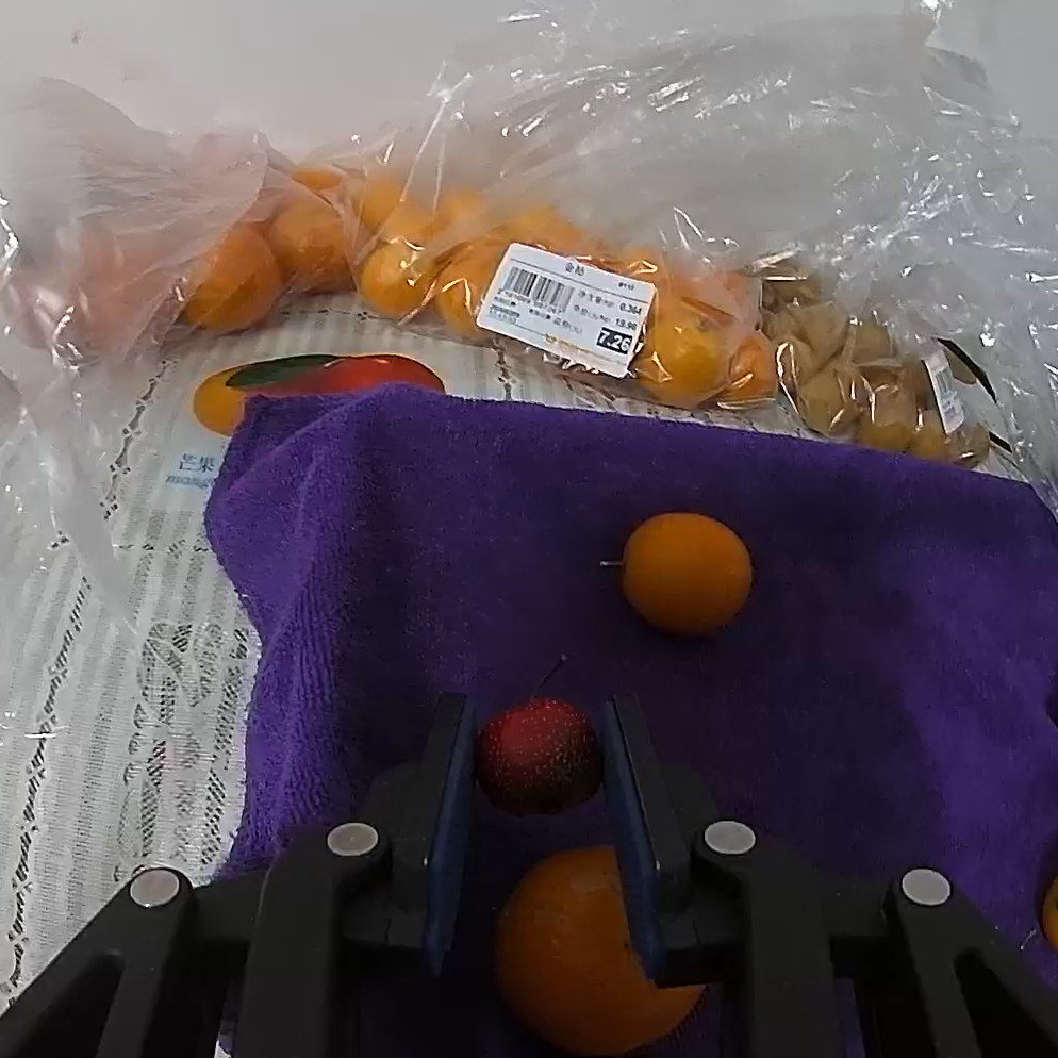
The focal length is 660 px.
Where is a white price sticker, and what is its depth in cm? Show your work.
Location: (566, 310)
Opposite edges: (489, 285), (643, 337)
Apparent size = √((643 − 489)² + (337 − 285)²) = 163 px
Actual size ≈ 5.8 cm
Depth = focal length × actual size / apparent size = 660 × 5.8 / 163 = 23.5 cm
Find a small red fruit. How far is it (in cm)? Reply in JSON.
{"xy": [539, 756], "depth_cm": 10.8}
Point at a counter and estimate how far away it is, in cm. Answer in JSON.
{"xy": [16, 821], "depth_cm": 10.5}
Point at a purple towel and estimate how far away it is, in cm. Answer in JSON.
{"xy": [865, 555], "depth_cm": 20.4}
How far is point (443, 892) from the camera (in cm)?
7.3
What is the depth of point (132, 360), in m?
0.17
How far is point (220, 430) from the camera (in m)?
0.18
